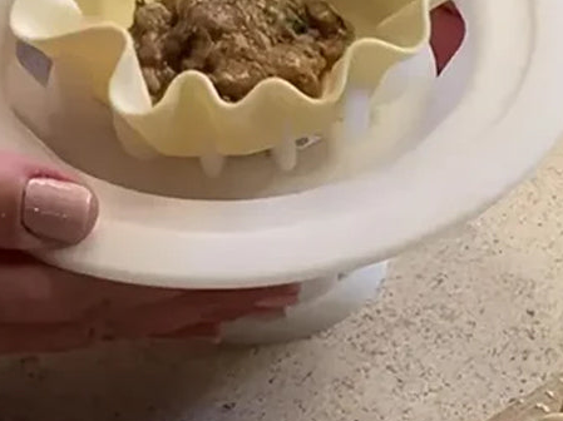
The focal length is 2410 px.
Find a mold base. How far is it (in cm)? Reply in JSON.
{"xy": [312, 308], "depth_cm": 62.6}
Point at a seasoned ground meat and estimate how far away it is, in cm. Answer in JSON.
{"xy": [238, 33], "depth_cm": 58.5}
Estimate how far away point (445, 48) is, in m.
0.606
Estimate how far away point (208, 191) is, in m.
0.571
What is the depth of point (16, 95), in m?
0.588
